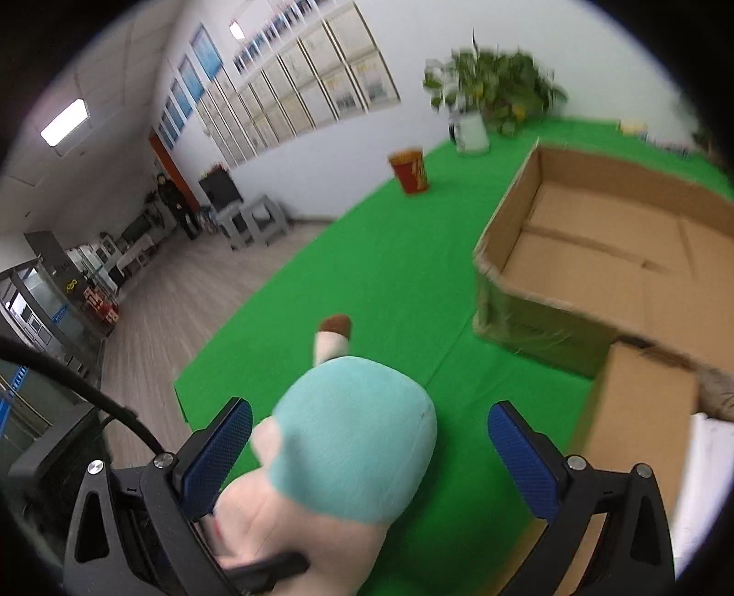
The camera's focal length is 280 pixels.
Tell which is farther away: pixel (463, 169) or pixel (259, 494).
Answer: pixel (463, 169)
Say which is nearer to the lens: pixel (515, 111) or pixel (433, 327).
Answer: pixel (433, 327)
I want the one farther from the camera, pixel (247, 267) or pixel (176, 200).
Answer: pixel (176, 200)
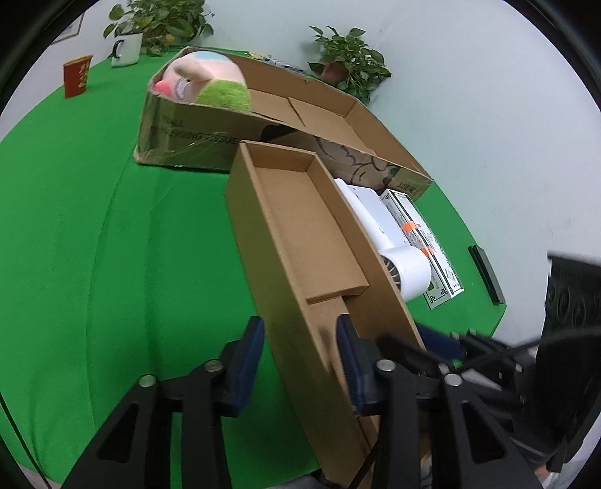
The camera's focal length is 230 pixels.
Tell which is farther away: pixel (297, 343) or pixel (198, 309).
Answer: pixel (198, 309)
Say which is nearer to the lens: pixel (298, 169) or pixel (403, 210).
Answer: pixel (298, 169)
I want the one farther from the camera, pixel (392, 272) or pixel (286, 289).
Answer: pixel (392, 272)
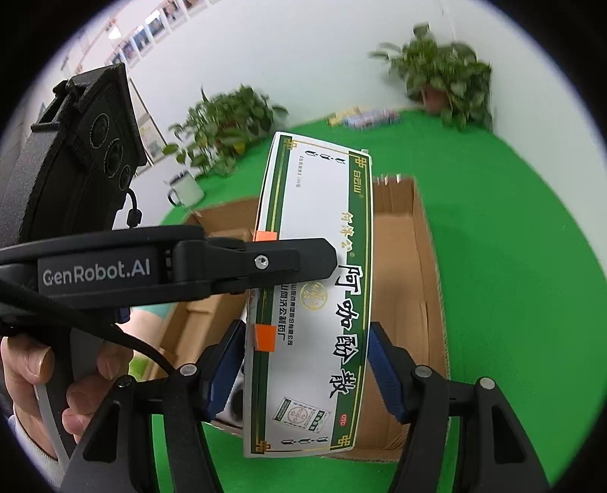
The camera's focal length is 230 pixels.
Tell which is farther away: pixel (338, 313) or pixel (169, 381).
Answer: pixel (338, 313)
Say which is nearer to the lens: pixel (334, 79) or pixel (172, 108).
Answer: pixel (334, 79)
